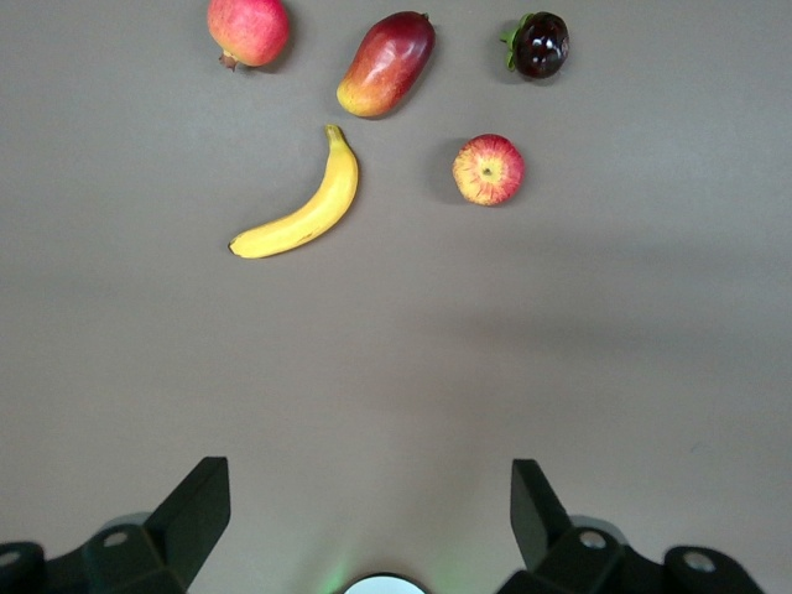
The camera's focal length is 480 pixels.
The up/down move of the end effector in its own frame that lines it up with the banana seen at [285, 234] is 10.6 cm up.
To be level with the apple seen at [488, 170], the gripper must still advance 34.9 cm.
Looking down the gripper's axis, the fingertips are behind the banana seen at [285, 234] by 39.8 cm.
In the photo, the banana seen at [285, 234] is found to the left of the gripper.
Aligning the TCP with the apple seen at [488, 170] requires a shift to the right.
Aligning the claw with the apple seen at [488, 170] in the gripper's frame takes 10.1 cm right and 16.9 cm up.
